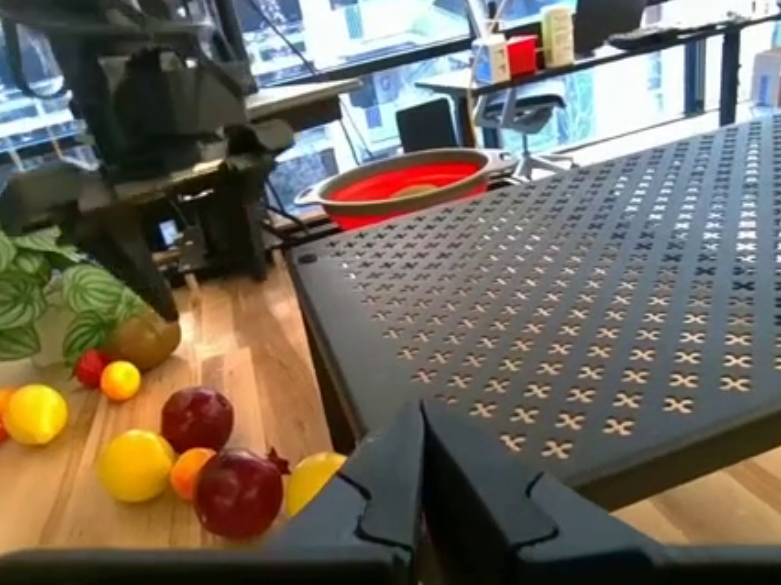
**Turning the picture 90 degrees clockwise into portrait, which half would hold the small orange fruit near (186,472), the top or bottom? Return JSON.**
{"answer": "top"}

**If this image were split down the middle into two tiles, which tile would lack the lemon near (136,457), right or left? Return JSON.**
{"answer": "right"}

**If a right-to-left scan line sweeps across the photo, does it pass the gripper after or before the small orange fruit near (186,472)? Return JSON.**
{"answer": "before"}

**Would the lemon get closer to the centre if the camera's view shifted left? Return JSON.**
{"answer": "yes"}

